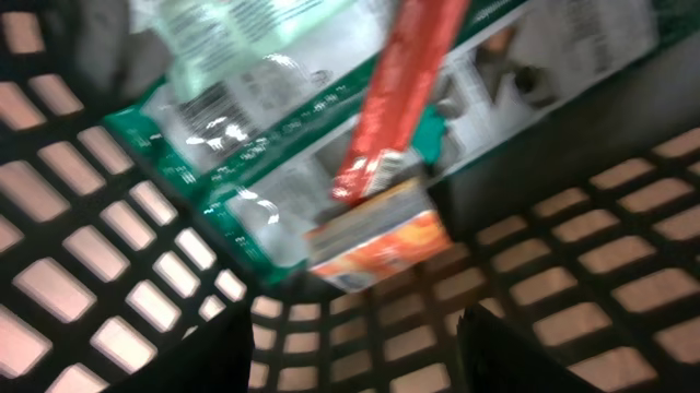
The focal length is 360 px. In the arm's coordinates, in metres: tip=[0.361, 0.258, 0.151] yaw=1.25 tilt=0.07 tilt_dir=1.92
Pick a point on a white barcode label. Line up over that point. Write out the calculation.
White barcode label: at (389, 165)
Going straight down, the gripper lands at: (340, 173)
Offset right in the picture: about 0.028 m
Offset up in the picture: about 0.006 m
Picture right, in the arm's axes = (cos(yaw), sin(yaw)) = (cos(1.25), sin(1.25)) = (0.315, 0.949)
Picture up, in the arm's axes = (-sin(yaw), cos(yaw)) = (-0.949, 0.315)
Move = offset right * picture right + offset up * picture up = 0.028 * (0.315, 0.949) + 0.006 * (-0.949, 0.315) = (0.003, 0.028) m
Goal = tip + move = (0.361, 0.258) + (0.003, 0.028) = (0.364, 0.286) m
Length of the move = sqrt(0.003^2 + 0.028^2) = 0.028 m
Lined up before the move (within 0.02 m)? 0.028 >= 0.02, so no
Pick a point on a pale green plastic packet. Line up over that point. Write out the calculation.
Pale green plastic packet: at (222, 34)
Going straight down, the gripper lands at: (340, 173)
Offset right in the picture: about -0.053 m
Offset up in the picture: about 0.072 m
Picture right, in the arm's axes = (cos(yaw), sin(yaw)) = (cos(1.25), sin(1.25)) = (0.315, 0.949)
Picture up, in the arm's axes = (-sin(yaw), cos(yaw)) = (-0.949, 0.315)
Move = offset right * picture right + offset up * picture up = -0.053 * (0.315, 0.949) + 0.072 * (-0.949, 0.315) = (-0.085, -0.028) m
Goal = tip + move = (0.361, 0.258) + (-0.085, -0.028) = (0.276, 0.230) m
Length of the move = sqrt((-0.085)^2 + (-0.028)^2) = 0.089 m
Lined up before the move (within 0.02 m)? 0.089 >= 0.02, so no
